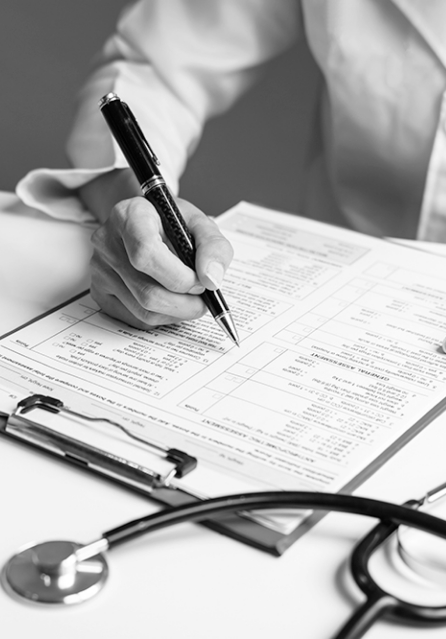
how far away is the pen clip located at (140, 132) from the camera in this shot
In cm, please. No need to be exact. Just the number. 62
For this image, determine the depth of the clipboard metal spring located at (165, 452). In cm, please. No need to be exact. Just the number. 50
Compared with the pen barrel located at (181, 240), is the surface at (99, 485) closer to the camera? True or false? true
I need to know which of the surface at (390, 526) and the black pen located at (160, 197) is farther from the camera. black pen located at (160, 197)
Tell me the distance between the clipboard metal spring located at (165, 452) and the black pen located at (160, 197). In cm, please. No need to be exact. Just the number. 16
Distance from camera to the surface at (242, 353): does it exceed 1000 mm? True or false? false
